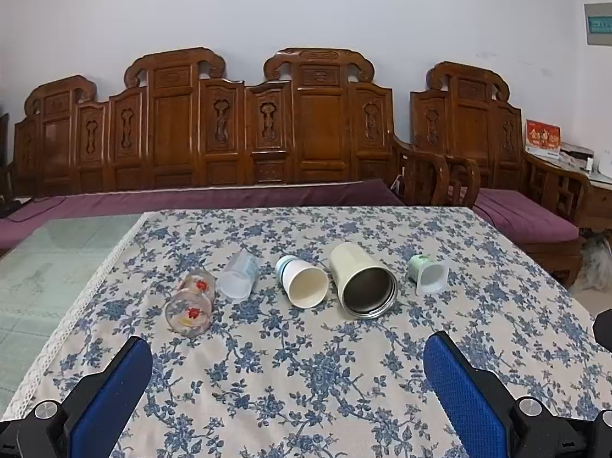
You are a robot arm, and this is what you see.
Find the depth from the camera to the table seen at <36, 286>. Its depth is about 573 mm.
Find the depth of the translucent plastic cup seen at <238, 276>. Its depth is about 543 mm.
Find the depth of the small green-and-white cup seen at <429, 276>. Its depth is about 559 mm.
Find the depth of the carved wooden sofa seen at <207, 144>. Its depth is about 1513 mm.
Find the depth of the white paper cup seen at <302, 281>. Its depth is about 528 mm.
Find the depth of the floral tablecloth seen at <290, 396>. Its depth is about 380 mm.
